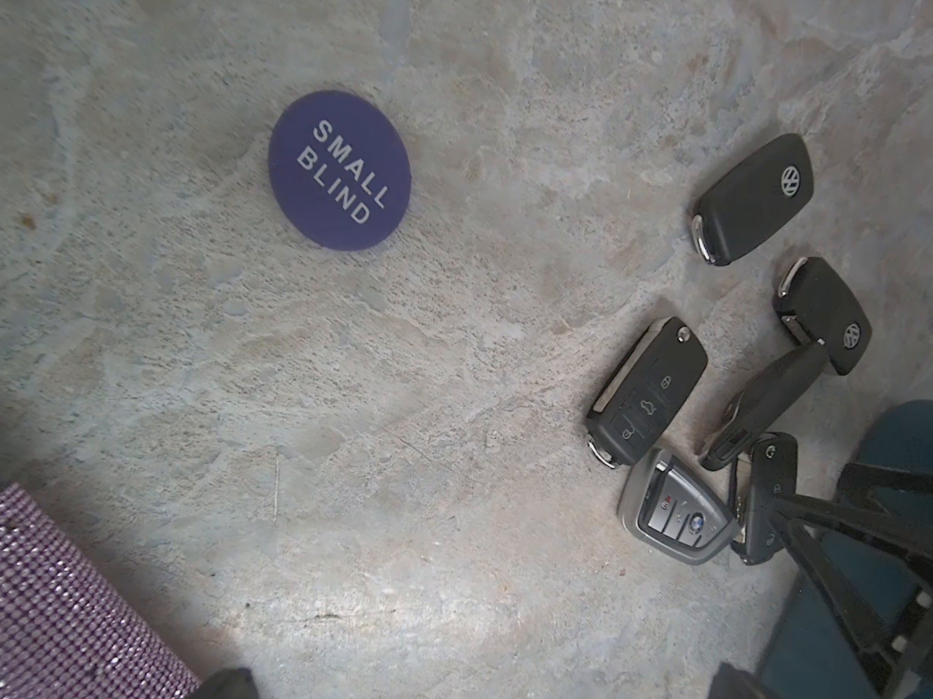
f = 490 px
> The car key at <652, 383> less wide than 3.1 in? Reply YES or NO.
YES
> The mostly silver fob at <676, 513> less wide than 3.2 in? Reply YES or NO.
YES
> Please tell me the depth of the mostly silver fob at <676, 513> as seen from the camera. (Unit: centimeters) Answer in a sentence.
From the viewpoint of this photo, the mostly silver fob at <676, 513> is 23.6 cm away.
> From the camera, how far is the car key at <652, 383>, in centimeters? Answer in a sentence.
In camera coordinates, the car key at <652, 383> has a depth of 21.4 cm.
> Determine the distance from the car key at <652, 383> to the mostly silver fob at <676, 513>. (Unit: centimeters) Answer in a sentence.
The distance separating the car key at <652, 383> and the mostly silver fob at <676, 513> is roughly 6.5 cm.
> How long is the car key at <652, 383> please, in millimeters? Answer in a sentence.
The longest side of the car key at <652, 383> is approximately 67 mm.
